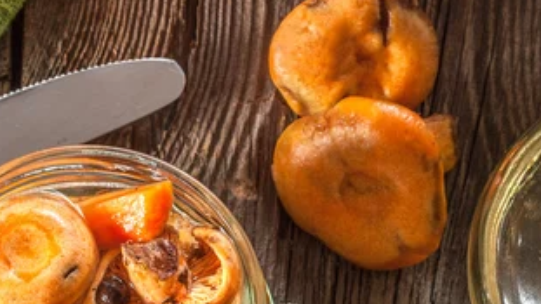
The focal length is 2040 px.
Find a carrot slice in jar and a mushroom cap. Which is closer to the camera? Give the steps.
Carrot slice in jar: pixel (129, 214), depth ~ 44.5 cm
Mushroom cap: pixel (364, 183), depth ~ 49.4 cm
Depths: 44.5 < 49.4
Closer to the camera: carrot slice in jar
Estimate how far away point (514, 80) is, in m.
0.53
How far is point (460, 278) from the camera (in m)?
0.52
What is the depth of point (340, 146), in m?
0.49
